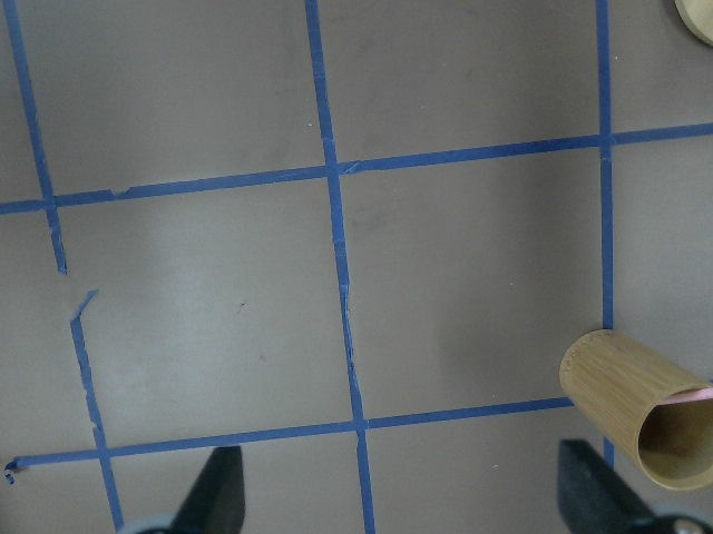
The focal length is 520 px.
The off-center distance of the tan wooden cup from the gripper centerline is 18.7 centimetres right.
